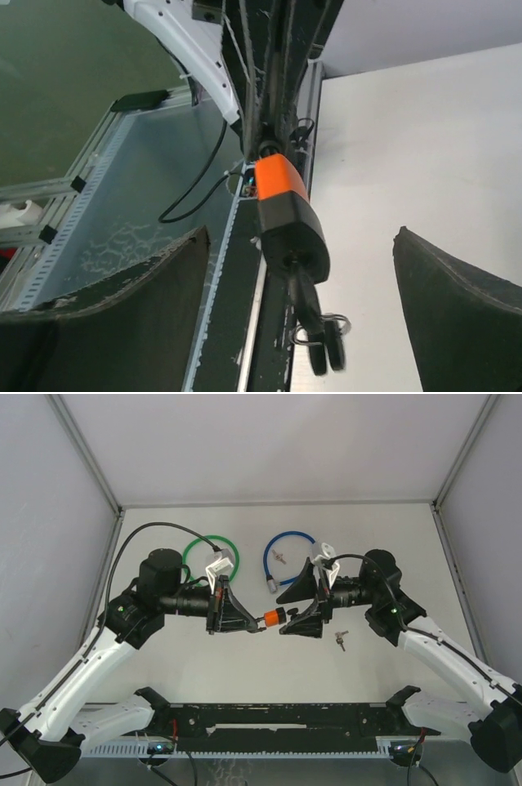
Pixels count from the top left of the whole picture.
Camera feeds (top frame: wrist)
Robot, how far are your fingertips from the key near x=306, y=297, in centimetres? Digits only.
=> 4.0
